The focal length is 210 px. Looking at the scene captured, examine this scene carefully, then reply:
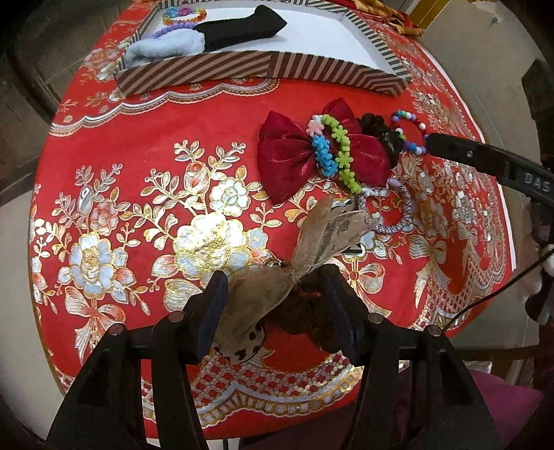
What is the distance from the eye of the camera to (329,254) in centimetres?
12.3

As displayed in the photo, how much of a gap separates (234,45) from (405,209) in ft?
0.86

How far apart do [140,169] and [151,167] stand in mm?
10

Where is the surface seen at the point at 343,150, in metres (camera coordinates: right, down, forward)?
(0.051, -0.056, 0.144)

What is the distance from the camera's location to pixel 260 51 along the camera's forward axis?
13.9 cm

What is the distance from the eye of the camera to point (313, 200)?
6.30 inches

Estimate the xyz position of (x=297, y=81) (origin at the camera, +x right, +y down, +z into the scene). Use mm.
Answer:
(24, -150, 184)

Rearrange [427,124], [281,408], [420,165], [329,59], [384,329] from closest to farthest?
[384,329] → [281,408] → [329,59] → [420,165] → [427,124]

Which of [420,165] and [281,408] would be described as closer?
[281,408]

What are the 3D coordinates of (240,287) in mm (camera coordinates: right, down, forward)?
(-19, 35, 118)

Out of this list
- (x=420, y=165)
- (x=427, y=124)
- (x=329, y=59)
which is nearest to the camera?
(x=329, y=59)

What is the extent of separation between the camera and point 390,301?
6.16 inches

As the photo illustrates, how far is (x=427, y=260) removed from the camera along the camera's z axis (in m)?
0.17

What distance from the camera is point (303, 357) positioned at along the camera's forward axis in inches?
5.31

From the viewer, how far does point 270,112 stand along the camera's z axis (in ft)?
0.47

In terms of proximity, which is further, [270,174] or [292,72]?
[292,72]

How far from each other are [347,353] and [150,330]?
0.08 meters

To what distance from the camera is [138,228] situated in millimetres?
132

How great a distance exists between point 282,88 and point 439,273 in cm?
25.1

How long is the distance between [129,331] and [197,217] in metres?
0.09

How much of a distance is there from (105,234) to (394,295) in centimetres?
24.2

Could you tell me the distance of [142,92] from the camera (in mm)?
149

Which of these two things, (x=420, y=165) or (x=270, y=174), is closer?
(x=270, y=174)
